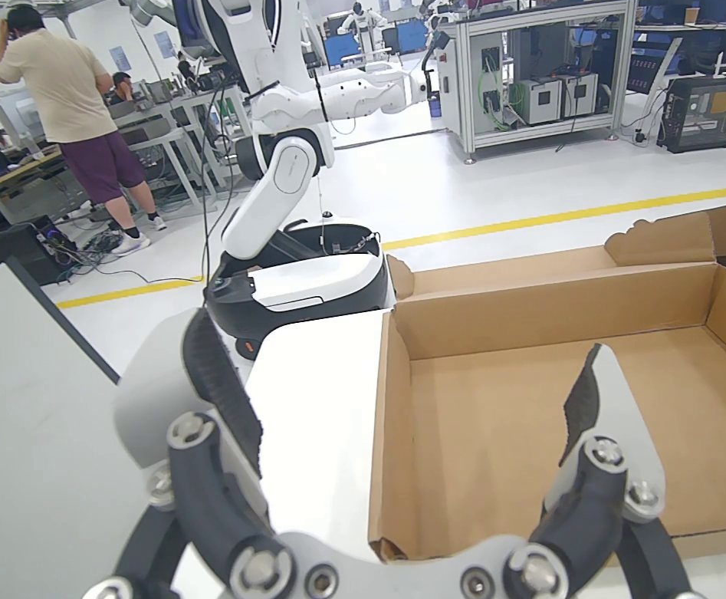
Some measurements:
Is the separation between the point at (x=85, y=308) and the camera under 6 feet? Format: JSON
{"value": false}
20 feet — is the point at (x=592, y=48) closer than that to the camera? Format: JSON
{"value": true}
What's the distance to the point at (x=405, y=513) from the camera position? Use feet. Format: JSON
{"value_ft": 0.7}
Please tell me the depth of the point at (x=471, y=83) as seen from the camera. Use feet. Format: JSON
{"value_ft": 8.6}
Where along the depth axis is the point at (x=654, y=212), counting from the camera? Use feet. Format: JSON
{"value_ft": 5.9}
